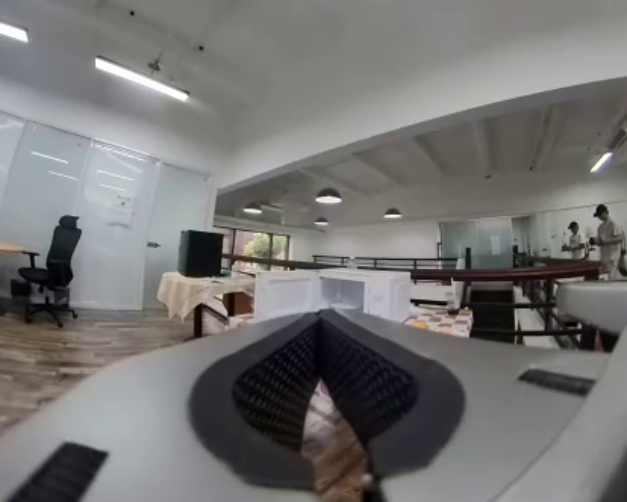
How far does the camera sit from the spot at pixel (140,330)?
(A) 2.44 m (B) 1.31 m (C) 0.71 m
A
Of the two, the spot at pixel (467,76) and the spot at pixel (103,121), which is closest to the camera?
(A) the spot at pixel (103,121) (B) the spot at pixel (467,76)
B
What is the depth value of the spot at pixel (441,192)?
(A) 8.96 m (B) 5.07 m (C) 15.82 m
B
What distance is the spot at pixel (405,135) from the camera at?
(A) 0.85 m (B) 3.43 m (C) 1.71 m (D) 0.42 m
C
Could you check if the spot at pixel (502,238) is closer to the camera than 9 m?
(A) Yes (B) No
A
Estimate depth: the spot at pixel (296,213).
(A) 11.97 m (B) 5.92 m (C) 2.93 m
B
